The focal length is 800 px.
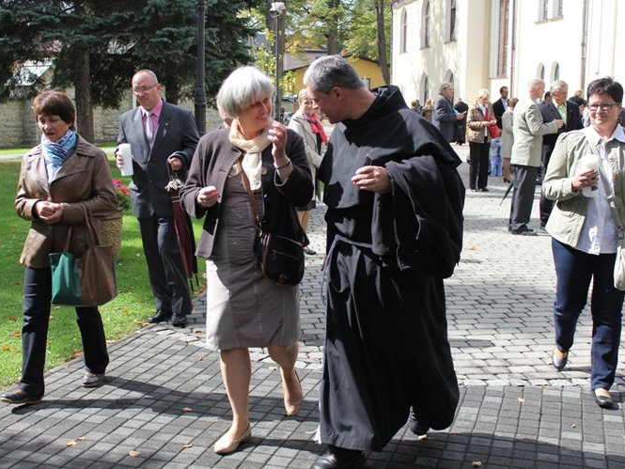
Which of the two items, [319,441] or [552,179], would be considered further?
[552,179]

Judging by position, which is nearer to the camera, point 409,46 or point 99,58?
point 99,58

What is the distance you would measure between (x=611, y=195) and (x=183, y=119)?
355 cm

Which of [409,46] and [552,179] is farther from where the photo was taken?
[409,46]

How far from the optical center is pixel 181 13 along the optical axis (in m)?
21.5

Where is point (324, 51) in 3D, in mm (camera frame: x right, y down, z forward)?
(1197, -18003, 78344)

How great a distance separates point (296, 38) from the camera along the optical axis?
196 feet

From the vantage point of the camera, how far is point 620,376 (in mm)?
5628

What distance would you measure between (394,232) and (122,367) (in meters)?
2.83

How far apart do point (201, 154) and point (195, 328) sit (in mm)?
2705

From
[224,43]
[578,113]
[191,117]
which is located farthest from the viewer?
[224,43]

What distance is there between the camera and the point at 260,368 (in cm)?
576

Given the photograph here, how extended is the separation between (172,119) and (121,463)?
3.43m

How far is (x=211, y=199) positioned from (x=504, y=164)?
531 inches

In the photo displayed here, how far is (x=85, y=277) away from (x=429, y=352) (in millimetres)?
2264

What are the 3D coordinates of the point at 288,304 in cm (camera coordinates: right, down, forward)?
(-14, 39, 444)

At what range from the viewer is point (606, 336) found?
5.09m

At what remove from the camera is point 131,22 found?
21715mm

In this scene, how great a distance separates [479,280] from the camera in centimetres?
893

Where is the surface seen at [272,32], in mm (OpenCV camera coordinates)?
(-1780, -8895, 35068)

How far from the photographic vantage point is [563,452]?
14.2 feet

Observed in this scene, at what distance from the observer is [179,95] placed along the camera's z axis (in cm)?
2393

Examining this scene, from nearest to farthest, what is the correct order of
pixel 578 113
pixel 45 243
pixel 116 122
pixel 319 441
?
pixel 319 441 < pixel 45 243 < pixel 578 113 < pixel 116 122
